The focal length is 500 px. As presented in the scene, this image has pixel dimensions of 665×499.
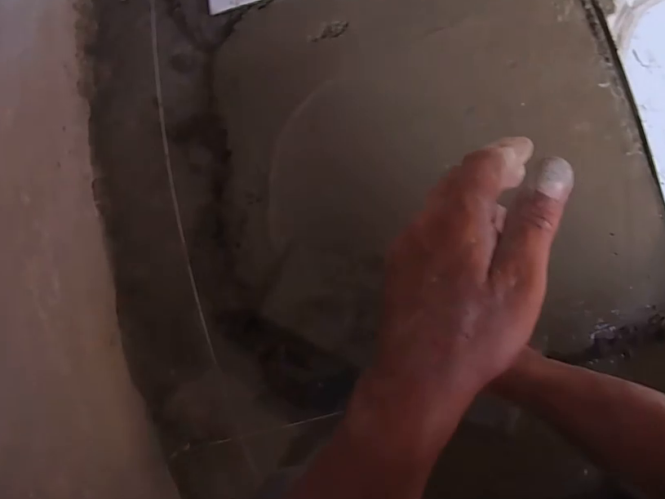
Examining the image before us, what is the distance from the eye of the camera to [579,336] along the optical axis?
0.534 metres

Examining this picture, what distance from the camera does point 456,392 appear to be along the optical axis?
200mm

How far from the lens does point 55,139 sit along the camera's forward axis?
51.4 cm

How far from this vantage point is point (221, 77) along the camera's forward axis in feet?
1.942

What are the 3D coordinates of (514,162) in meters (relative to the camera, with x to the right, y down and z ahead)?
(0.092, -0.046, 0.243)

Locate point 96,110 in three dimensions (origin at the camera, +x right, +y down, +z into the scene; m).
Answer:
(-0.341, -0.190, 0.632)

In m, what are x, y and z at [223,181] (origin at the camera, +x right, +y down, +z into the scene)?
(-0.131, -0.079, 0.585)

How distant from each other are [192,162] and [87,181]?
141 millimetres

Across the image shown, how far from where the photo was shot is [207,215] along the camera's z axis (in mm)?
591

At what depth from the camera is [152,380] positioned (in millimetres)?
576

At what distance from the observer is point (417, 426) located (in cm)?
20.2

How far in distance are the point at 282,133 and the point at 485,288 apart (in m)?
0.413

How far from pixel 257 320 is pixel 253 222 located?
4.25 inches

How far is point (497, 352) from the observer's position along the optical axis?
199 mm

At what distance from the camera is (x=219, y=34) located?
59.6cm
